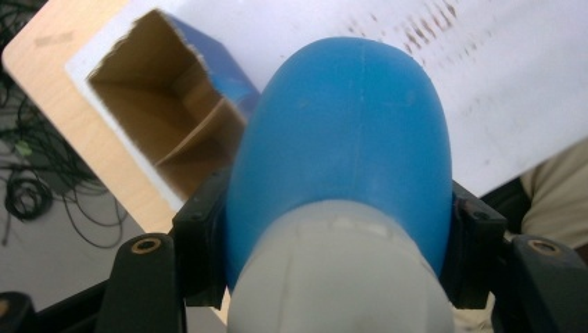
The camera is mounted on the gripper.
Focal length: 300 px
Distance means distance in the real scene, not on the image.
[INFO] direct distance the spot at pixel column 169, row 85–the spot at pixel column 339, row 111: 16.0in
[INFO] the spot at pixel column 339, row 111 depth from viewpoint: 2.8in
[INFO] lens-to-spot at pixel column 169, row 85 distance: 16.5in
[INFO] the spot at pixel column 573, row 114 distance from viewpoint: 15.4in
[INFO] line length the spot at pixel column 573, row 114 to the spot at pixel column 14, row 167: 69.1in
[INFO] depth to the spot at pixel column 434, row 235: 2.9in
